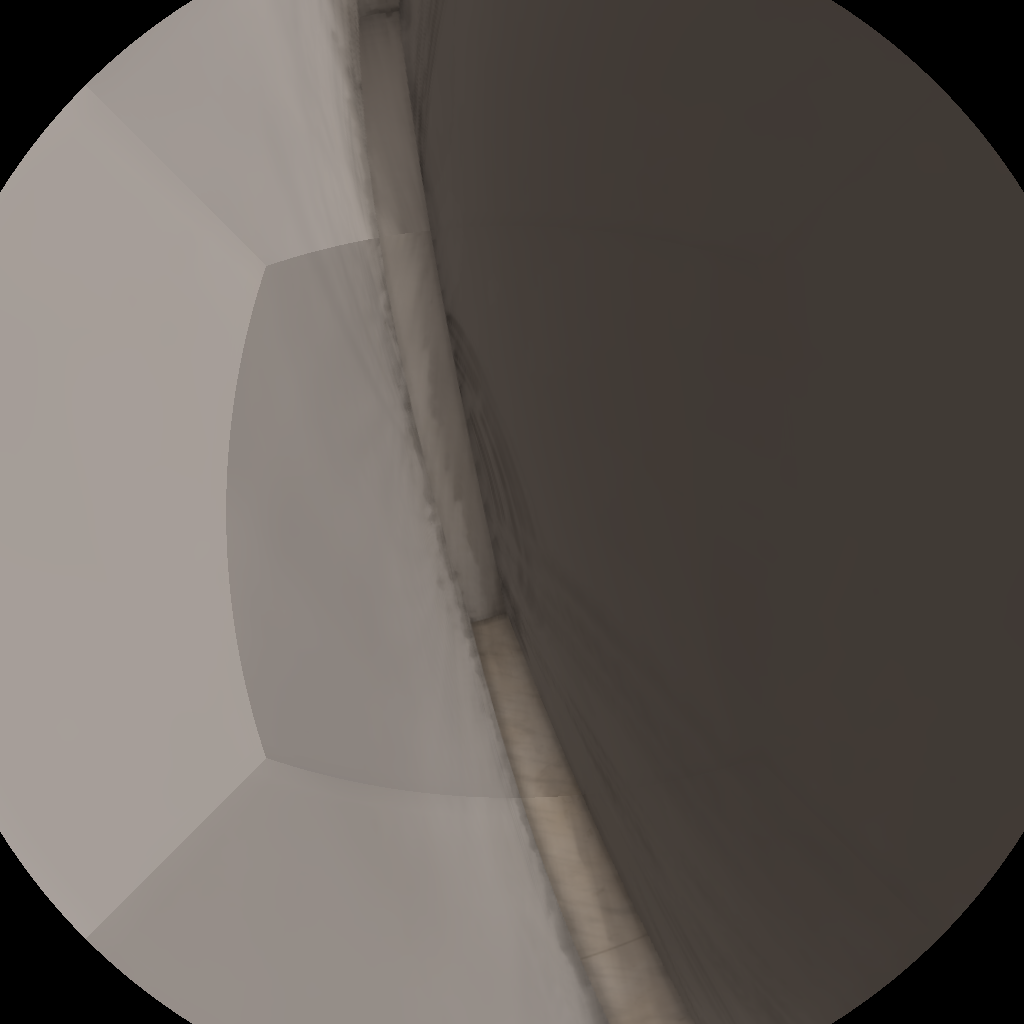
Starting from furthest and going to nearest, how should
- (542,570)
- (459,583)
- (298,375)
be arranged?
(459,583)
(542,570)
(298,375)

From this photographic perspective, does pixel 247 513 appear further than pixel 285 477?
No

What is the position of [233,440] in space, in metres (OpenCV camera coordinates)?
(-0.063, -0.016, 0.064)

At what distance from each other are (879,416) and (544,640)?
0.723 m

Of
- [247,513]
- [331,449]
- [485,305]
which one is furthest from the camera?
[485,305]

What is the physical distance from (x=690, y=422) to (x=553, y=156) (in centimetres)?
21.0

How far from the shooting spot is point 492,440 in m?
0.723

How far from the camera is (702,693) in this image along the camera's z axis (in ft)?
0.603

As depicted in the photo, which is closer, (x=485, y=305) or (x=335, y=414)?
(x=335, y=414)

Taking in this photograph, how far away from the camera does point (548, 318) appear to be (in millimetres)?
276

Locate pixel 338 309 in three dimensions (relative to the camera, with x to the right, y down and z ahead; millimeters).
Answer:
(-116, -136, 199)

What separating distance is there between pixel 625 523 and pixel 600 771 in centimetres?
50.4

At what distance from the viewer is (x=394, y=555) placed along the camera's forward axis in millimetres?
238

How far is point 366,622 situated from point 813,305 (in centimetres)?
19.5

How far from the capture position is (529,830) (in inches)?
24.19

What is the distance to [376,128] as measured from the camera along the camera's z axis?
0.643 meters

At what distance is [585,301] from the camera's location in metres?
0.209

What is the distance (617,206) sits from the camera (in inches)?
5.39

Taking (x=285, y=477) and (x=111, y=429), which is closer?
(x=111, y=429)

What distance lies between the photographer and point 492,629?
4.695ft

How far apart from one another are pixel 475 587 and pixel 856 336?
142.3cm

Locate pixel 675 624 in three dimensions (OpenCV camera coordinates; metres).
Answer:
(0.103, 0.071, 0.206)

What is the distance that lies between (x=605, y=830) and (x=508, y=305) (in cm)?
98.4
